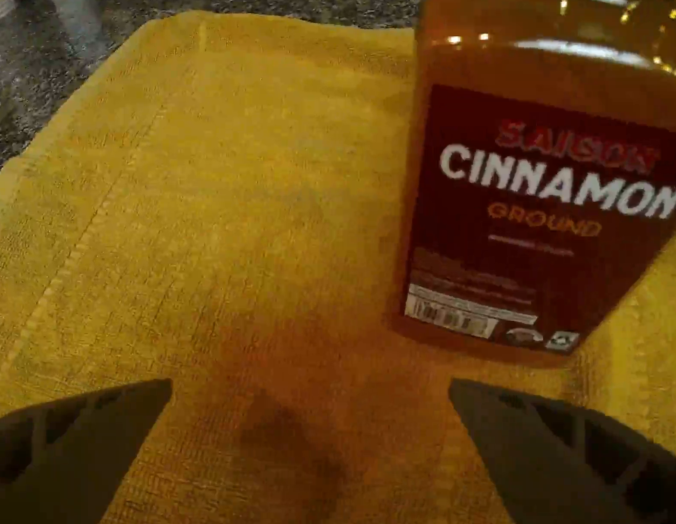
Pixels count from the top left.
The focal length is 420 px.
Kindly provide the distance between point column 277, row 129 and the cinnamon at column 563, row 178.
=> 201 millimeters.
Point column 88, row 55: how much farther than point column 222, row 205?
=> 140 millimeters.
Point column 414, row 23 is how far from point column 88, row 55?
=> 306 millimeters.
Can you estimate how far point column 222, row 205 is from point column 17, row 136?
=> 213 millimeters.
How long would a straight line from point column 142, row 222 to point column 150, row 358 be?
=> 83 millimeters.
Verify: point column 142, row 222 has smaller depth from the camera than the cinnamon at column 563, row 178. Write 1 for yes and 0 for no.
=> 0
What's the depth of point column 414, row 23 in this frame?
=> 353 millimeters.
